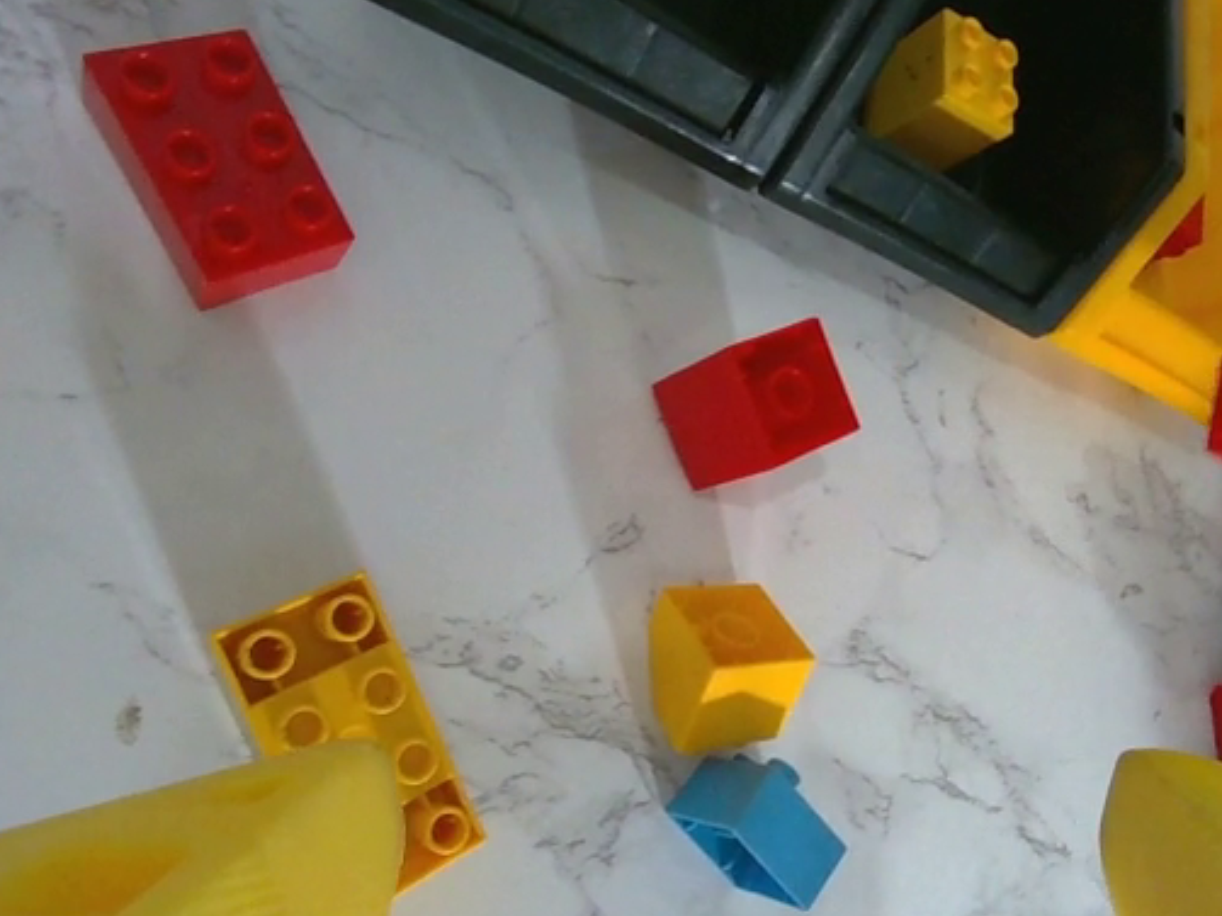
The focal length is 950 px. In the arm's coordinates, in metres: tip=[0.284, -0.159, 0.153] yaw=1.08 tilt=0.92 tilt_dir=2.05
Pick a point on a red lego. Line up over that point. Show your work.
Red lego: at (197, 127)
Where the gripper would land: (394, 736)
Gap right in the image ≈ -0.050 m
Gap up in the image ≈ 0.119 m
Image right, in the arm's axes = (cos(yaw), sin(yaw)) = (cos(1.08), sin(1.08)) = (0.471, 0.882)
Image up, in the arm's axes = (-sin(yaw), cos(yaw)) = (-0.882, 0.471)
Move = gap right × image right + gap up × image up = -0.050 × (0.471, 0.882) + 0.119 × (-0.882, 0.471) = (-0.129, 0.012) m
Target = tip + move = (0.284, -0.159) + (-0.129, 0.012) = (0.155, -0.147) m
Distance to move = √((-0.129)² + 0.012²) = 0.130 m
Lined up before moving (within 0.02 m)? 0.130 ≥ 0.02, so no
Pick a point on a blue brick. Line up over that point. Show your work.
Blue brick: at (737, 807)
Where the gripper would land: (394, 736)
Gap right in the image ≈ 0.080 m
Gap up in the image ≈ -0.018 m
Image right, in the arm's axes = (cos(yaw), sin(yaw)) = (cos(1.08), sin(1.08)) = (0.471, 0.882)
Image up, in the arm's axes = (-sin(yaw), cos(yaw)) = (-0.882, 0.471)
Move = gap right × image right + gap up × image up = 0.080 × (0.471, 0.882) + (-0.018) × (-0.882, 0.471) = (0.054, 0.062) m
Target = tip + move = (0.284, -0.159) + (0.054, 0.062) = (0.338, -0.097) m
Distance to move = √(0.054² + 0.062²) = 0.082 m
Lined up before moving (within 0.02 m)? 0.082 ≥ 0.02, so no
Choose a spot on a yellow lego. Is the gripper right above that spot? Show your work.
Yellow lego: at (732, 666)
Where the gripper would land: (394, 736)
Gap right in the image ≈ 0.074 m
Gap up in the image ≈ 0.016 m
Image right, in the arm's axes = (cos(yaw), sin(yaw)) = (cos(1.08), sin(1.08)) = (0.471, 0.882)
Image up, in the arm's axes = (-sin(yaw), cos(yaw)) = (-0.882, 0.471)
Move = gap right × image right + gap up × image up = 0.074 × (0.471, 0.882) + 0.016 × (-0.882, 0.471) = (0.021, 0.073) m
Target = tip + move = (0.284, -0.159) + (0.021, 0.073) = (0.305, -0.086) m
Distance to move = √(0.021² + 0.073²) = 0.076 m
Lined up (within 0.02 m)? 0.076 ≥ 0.02, so no
